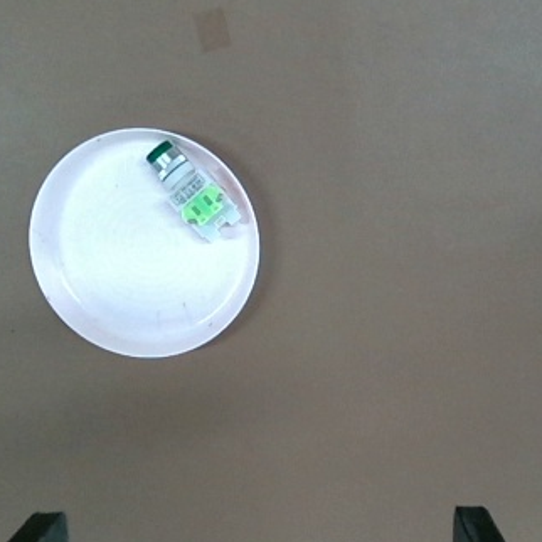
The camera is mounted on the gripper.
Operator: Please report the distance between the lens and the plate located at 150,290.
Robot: 54.4 cm
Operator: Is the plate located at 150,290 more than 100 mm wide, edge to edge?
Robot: yes
